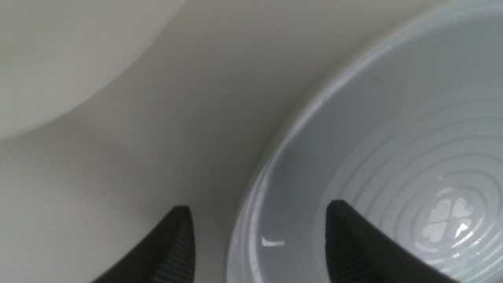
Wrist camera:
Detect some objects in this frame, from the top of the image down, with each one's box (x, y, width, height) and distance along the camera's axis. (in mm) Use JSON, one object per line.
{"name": "white round object", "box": [0, 0, 184, 138], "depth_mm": 97}
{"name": "white round object", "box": [227, 1, 276, 282], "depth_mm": 124}

